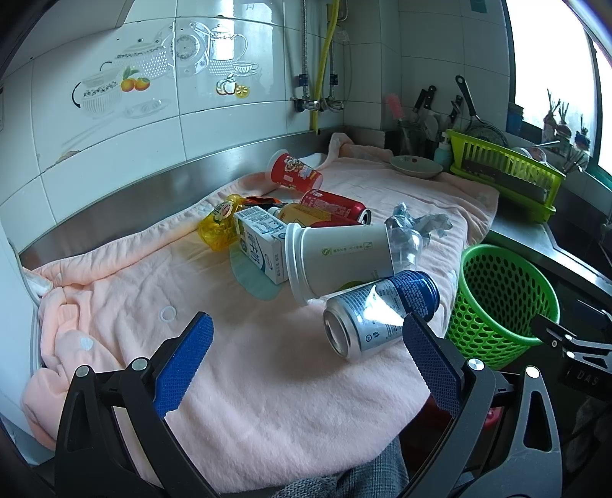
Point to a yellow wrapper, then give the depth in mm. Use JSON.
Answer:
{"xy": [222, 222], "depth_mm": 342}

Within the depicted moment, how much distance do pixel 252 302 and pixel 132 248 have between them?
266 mm

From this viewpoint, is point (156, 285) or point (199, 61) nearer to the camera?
point (156, 285)

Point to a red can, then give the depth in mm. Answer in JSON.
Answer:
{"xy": [335, 207], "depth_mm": 355}

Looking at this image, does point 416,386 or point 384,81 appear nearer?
point 416,386

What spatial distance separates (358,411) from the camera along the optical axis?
0.163 meters

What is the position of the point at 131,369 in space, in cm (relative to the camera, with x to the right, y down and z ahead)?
(-6.2, 4.3, 5.7)

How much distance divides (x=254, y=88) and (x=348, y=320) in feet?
1.943

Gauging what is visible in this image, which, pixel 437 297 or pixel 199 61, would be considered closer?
pixel 437 297

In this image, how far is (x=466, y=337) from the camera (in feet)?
1.098

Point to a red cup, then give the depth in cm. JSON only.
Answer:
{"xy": [295, 172], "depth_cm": 50.3}

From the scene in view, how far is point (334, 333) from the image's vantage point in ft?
0.674

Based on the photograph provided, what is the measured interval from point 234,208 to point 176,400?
1.034 feet

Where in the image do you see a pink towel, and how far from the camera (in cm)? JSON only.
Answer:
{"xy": [268, 383], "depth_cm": 18.9}

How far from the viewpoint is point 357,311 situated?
0.611ft

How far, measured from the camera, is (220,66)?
0.402 metres

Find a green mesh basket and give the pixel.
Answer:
[501, 303]

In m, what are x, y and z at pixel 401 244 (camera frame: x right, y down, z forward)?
(0.122, -0.004, 0.290)

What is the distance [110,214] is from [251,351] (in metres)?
0.382

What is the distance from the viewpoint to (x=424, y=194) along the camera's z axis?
0.540m

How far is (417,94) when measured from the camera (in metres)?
0.774

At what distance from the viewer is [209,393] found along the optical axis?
17.4 cm

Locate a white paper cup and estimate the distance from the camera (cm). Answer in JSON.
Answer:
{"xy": [337, 261], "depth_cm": 21.5}
